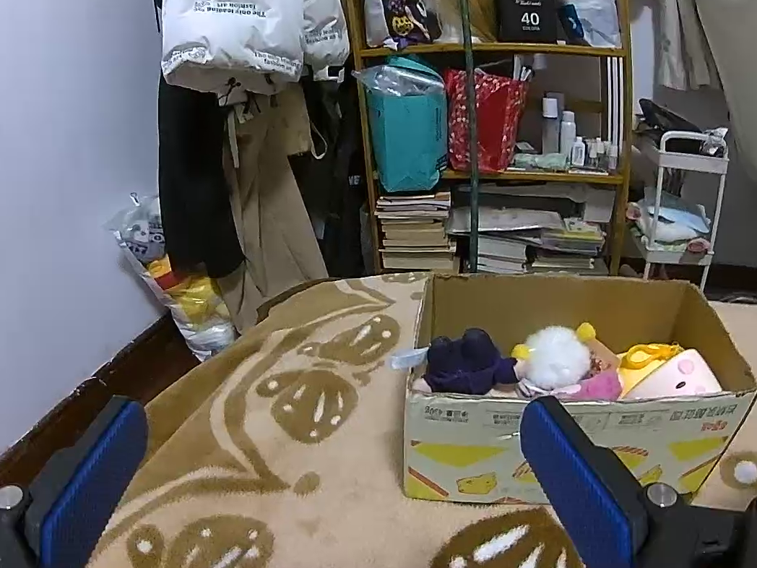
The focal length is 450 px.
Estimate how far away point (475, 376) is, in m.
0.232
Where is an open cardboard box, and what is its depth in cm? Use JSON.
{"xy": [476, 450], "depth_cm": 24.7}
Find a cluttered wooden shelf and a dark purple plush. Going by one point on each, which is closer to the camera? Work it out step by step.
Cluttered wooden shelf: pixel (493, 147), depth: about 101.1 cm
Dark purple plush: pixel (460, 359), depth: about 23.5 cm
Depths: 23.5 < 101.1
Answer: dark purple plush
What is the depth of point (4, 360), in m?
0.801
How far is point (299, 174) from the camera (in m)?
1.173
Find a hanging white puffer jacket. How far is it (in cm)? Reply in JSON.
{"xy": [246, 3], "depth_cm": 70.2}
